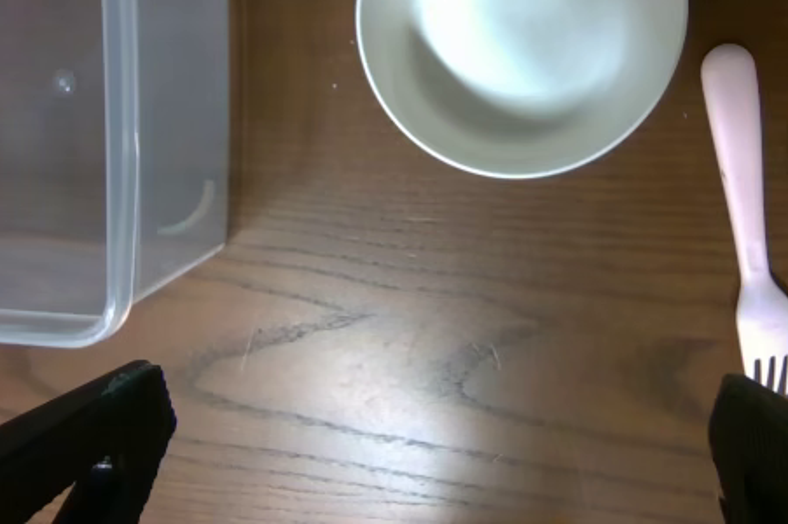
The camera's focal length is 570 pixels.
1. Could you estimate how far the white bowl at 519,11 is from the fingertips of the gripper?
[A] 7.8 inches
[B] 3.6 inches
[C] 35.7 inches
[D] 16.7 inches
A
2. What is the distance that the fingertips are from the pink fork?
[A] 2.5 inches
[B] 8.6 inches
[C] 4.6 inches
B
